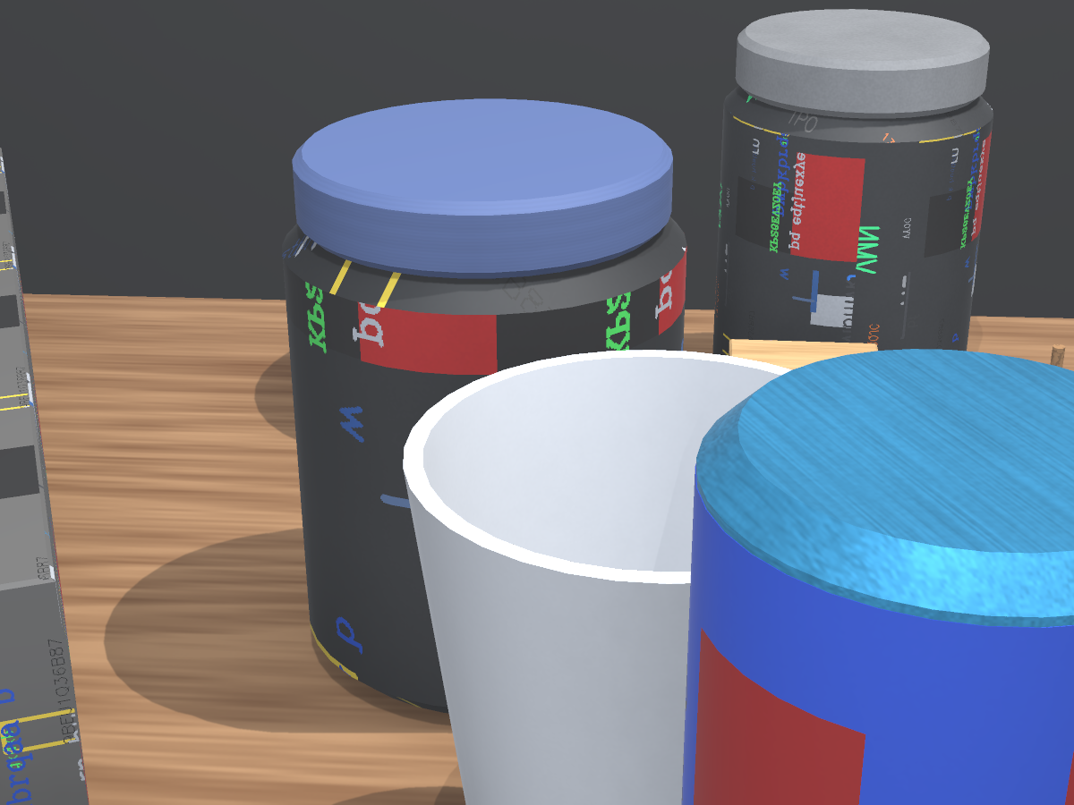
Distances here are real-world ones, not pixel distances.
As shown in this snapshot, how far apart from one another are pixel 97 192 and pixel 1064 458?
0.766 m

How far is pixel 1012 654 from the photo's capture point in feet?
0.468

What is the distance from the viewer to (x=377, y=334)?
0.308 meters

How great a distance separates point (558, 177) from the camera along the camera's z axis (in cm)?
31.1

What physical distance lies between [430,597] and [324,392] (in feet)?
0.281

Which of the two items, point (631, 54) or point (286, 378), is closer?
point (286, 378)

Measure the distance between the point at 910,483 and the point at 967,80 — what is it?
29.8 cm

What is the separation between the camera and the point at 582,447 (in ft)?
0.941

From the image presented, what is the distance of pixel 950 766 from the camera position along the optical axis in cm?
14.8

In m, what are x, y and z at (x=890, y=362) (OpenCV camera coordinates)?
(0.039, -0.004, 0.180)

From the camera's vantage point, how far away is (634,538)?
0.294m

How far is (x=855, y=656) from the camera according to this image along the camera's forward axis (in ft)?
0.484

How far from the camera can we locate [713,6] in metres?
0.797

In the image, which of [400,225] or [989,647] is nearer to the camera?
[989,647]

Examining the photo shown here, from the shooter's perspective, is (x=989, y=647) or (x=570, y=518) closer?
(x=989, y=647)

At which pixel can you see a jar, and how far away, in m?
(852,181), 0.427 m

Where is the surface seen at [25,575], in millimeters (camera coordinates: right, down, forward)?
(-90, 30, 290)

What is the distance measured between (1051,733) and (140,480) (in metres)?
0.334
